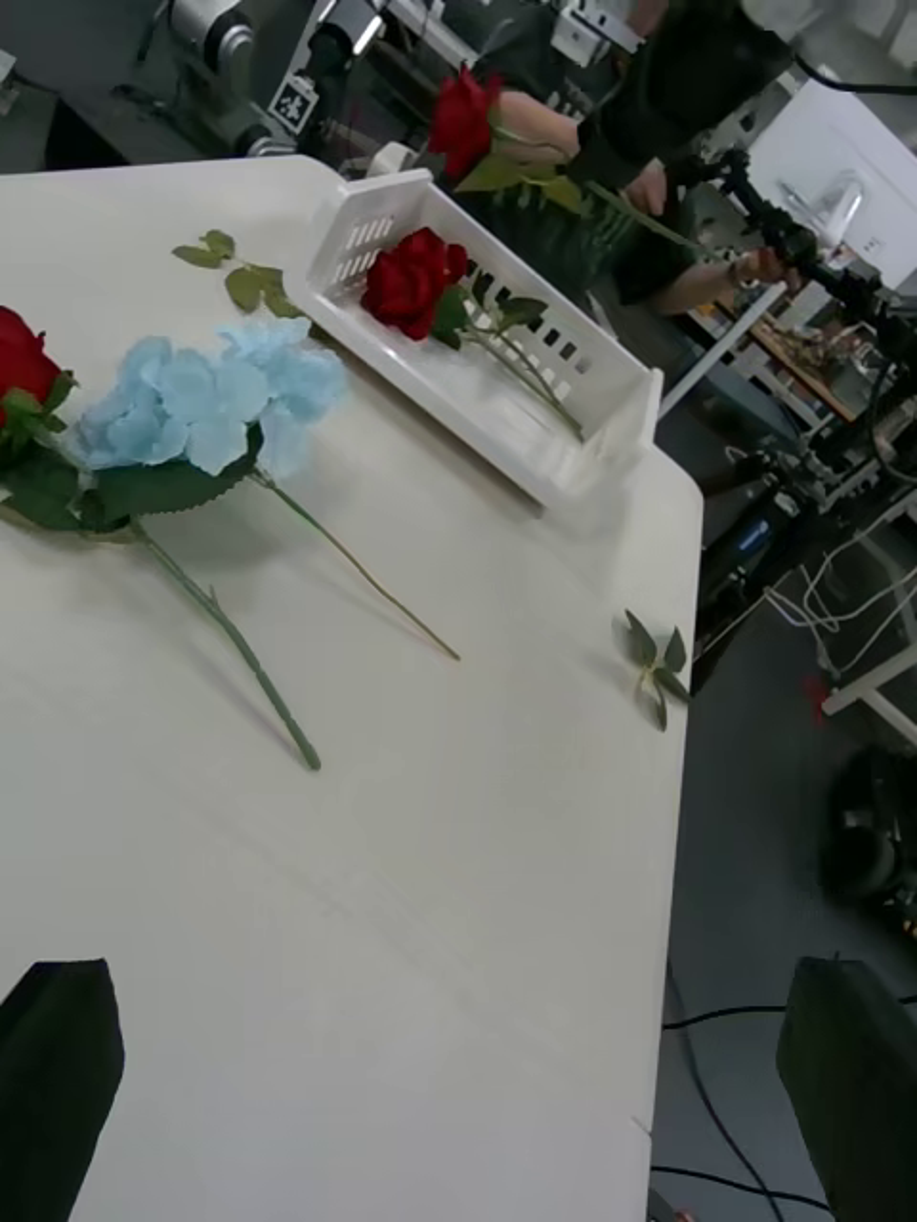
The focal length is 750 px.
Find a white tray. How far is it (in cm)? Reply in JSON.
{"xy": [564, 350], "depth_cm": 88.8}
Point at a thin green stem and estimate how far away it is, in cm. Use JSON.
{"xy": [153, 548], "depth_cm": 43.7}
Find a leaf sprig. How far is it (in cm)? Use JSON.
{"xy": [658, 669], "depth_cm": 69.1}
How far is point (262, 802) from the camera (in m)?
0.39
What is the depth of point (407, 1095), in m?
0.34
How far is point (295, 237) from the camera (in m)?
0.82
